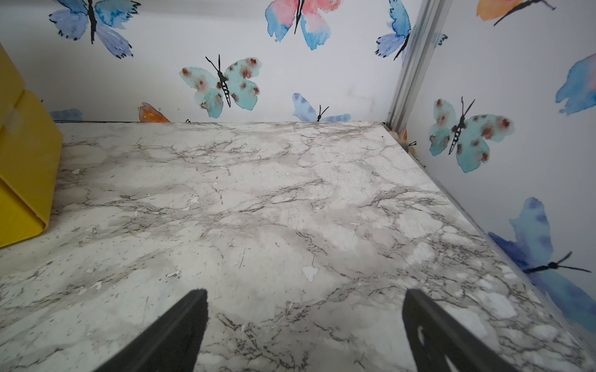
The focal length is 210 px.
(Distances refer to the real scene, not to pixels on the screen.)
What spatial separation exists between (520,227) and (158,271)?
1.391 ft

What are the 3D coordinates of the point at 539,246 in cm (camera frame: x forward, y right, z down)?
(25.1, 28.9, 7.0)

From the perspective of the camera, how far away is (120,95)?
0.398m

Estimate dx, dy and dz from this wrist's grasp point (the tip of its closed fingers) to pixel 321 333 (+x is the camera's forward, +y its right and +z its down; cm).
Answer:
(7.0, 1.7, 5.9)

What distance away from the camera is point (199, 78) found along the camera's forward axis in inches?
15.77

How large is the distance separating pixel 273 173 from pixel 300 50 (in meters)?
0.241

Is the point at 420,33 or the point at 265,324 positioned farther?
the point at 420,33

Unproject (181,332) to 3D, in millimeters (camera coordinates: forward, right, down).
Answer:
(77, -44, 51)

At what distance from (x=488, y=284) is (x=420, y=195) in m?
0.118

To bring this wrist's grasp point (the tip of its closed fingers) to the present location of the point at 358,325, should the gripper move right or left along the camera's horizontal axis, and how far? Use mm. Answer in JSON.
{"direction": "right", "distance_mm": 48}

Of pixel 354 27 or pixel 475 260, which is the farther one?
pixel 354 27

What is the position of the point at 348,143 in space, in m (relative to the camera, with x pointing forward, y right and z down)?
(0.386, 0.091, -0.072)

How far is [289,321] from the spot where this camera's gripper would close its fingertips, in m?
0.092

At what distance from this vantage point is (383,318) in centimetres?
17.5

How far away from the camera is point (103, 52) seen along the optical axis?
359 millimetres

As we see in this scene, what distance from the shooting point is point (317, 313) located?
175mm

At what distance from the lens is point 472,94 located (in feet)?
1.058

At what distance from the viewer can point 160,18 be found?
13.55 inches

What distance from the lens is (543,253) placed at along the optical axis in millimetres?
248

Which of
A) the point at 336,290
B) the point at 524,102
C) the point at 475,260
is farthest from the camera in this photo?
the point at 524,102

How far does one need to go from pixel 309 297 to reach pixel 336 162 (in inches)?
7.99

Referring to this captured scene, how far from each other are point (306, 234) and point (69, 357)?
7.84 inches

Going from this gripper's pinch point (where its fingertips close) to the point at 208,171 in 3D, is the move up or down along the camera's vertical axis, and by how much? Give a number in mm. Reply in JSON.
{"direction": "up", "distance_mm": 68}

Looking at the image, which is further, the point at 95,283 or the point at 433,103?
the point at 433,103

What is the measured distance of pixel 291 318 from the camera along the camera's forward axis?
0.172 meters

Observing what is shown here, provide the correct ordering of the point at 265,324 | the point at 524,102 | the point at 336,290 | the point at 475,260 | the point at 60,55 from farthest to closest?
the point at 60,55, the point at 524,102, the point at 475,260, the point at 336,290, the point at 265,324

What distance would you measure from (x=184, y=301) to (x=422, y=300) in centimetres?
9.5
